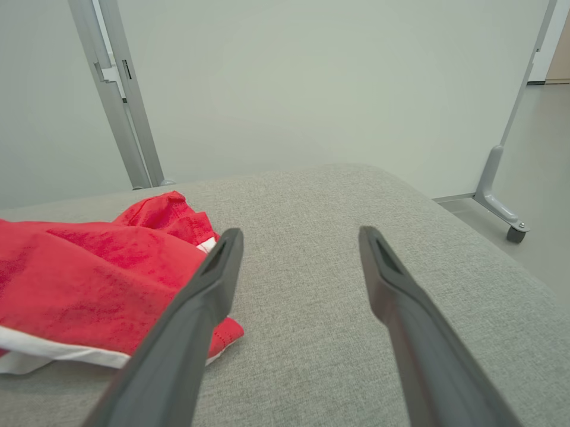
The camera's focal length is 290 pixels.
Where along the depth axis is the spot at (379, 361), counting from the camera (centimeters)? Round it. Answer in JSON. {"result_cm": 19}
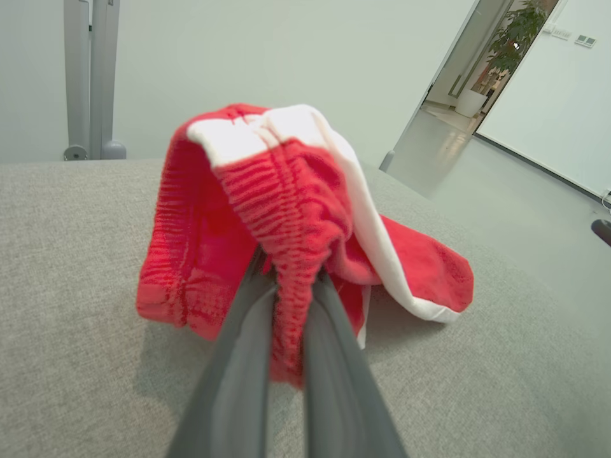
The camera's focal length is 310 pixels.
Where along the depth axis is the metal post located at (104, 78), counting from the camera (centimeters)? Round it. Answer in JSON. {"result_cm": 46}
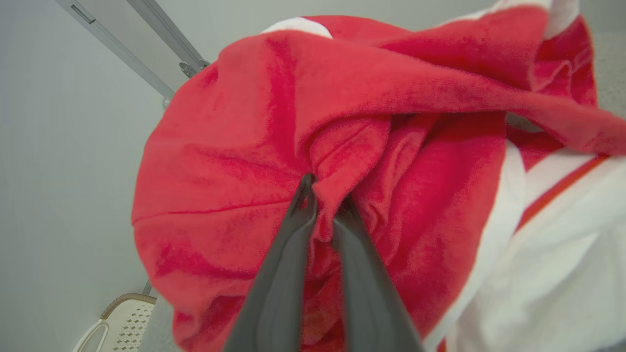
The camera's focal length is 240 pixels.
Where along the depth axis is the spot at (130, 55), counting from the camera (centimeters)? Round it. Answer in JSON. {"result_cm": 46}
